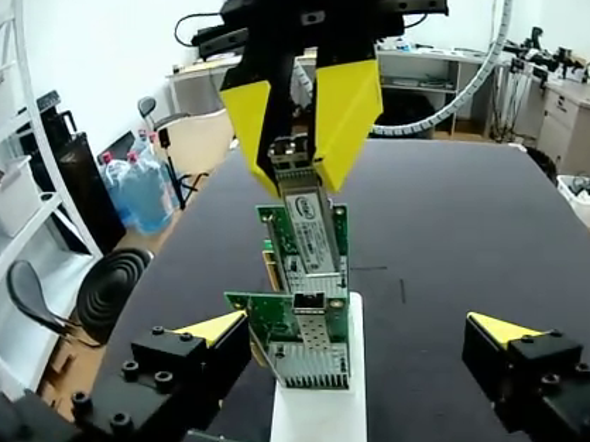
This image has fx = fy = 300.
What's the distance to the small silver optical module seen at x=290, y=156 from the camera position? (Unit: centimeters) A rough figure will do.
11 centimeters
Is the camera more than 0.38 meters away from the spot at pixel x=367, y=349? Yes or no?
no
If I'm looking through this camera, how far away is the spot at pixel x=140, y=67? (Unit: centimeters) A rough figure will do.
208 centimeters
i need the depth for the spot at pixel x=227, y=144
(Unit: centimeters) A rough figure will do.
147 centimeters
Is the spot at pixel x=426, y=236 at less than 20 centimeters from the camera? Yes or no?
no
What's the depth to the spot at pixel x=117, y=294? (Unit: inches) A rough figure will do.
27 inches
